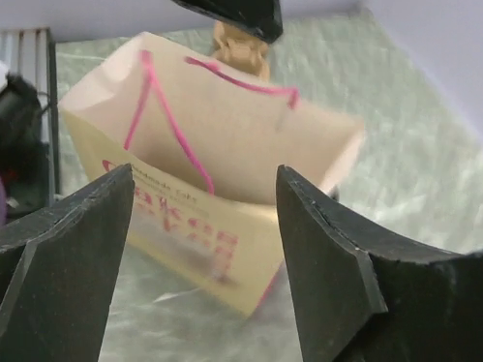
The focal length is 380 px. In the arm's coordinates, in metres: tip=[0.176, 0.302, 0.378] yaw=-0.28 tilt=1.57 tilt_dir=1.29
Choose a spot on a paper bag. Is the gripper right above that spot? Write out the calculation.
Paper bag: pixel (205, 132)
Spot straight below the gripper: (182, 350)
Offset right in the picture ≈ 0.009 m
Offset up in the picture ≈ 0.170 m
Picture right, in the arm's axes = (cos(yaw), sin(yaw)) = (cos(-0.28), sin(-0.28)) = (0.961, -0.276)
Picture up, in the arm's axes = (-sin(yaw), cos(yaw)) = (0.276, 0.961)
Move = offset right * picture right + offset up * picture up = 0.009 * (0.961, -0.276) + 0.170 * (0.276, 0.961) = (0.056, 0.161) m
Target = tip + move = (0.176, 0.302) + (0.056, 0.161) = (0.232, 0.463) m
Distance to move = sqrt(0.056^2 + 0.161^2) = 0.170 m
Lined up (within 0.02 m)? 0.170 >= 0.02, so no
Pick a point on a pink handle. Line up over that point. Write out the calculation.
Pink handle: pixel (210, 66)
Spot straight below the gripper: (182, 350)
Offset right in the picture ≈ 0.008 m
Offset up in the picture ≈ 0.180 m
Picture right, in the arm's axes = (cos(yaw), sin(yaw)) = (cos(-0.28), sin(-0.28)) = (0.961, -0.276)
Picture up, in the arm's axes = (-sin(yaw), cos(yaw)) = (0.276, 0.961)
Move = offset right * picture right + offset up * picture up = 0.008 * (0.961, -0.276) + 0.180 * (0.276, 0.961) = (0.057, 0.171) m
Target = tip + move = (0.176, 0.302) + (0.057, 0.171) = (0.233, 0.473) m
Distance to move = sqrt(0.057^2 + 0.171^2) = 0.180 m
Lined up already (within 0.02 m)? 0.180 >= 0.02, so no
